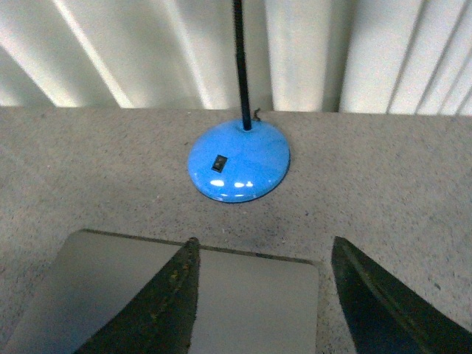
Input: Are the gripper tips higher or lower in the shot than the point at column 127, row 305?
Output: higher
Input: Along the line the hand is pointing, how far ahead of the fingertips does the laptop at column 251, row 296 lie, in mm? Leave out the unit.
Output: 118
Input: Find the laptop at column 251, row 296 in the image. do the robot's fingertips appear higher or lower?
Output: higher
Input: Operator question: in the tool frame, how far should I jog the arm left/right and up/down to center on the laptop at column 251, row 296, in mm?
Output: 6 right, then 175 down
